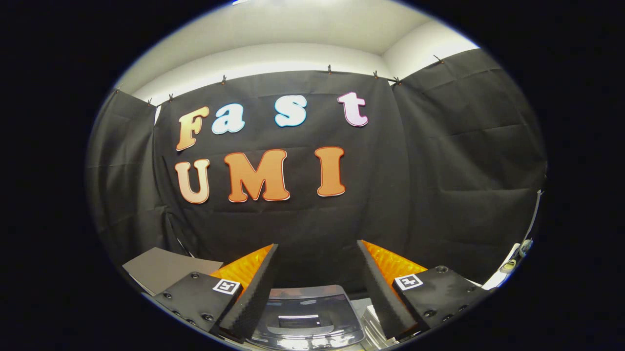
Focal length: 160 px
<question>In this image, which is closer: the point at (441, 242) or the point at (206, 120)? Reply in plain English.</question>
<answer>The point at (441, 242) is in front.</answer>
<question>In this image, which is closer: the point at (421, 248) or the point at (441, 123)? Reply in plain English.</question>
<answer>The point at (441, 123) is in front.</answer>
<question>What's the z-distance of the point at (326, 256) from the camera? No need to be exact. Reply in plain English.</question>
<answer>I'd estimate 93 cm.</answer>
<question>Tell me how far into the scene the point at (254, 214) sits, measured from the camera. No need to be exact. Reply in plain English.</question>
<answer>Around 89 cm.</answer>
